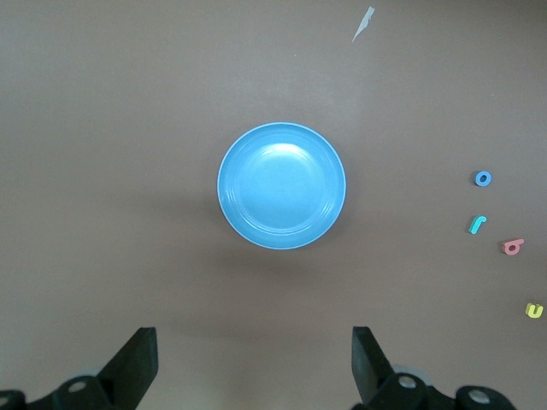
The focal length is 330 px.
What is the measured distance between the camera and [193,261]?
558 millimetres

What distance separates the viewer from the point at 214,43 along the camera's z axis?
491 millimetres

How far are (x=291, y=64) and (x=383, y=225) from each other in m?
0.295

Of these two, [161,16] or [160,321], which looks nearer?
[161,16]

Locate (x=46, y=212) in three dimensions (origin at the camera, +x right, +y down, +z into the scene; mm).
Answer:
(-378, 6, 541)

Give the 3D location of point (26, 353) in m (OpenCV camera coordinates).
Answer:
(-0.450, 0.260, 0.591)

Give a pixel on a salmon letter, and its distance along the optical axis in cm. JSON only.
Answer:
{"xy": [514, 247], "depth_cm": 55.5}

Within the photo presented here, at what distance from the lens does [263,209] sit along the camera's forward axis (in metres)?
0.533

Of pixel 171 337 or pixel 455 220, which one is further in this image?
pixel 171 337

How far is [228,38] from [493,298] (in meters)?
0.616

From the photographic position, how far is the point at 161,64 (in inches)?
19.56

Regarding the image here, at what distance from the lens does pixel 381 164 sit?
0.528m

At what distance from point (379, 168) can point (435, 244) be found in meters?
0.163

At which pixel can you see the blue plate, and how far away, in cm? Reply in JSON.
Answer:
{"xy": [282, 185], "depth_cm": 52.6}

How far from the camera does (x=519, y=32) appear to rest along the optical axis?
0.490 meters

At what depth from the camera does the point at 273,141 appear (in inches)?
20.15

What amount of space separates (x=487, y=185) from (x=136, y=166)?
568 mm

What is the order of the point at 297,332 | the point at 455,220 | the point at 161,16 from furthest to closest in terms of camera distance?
the point at 297,332 > the point at 455,220 > the point at 161,16

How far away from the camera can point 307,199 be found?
0.530 metres
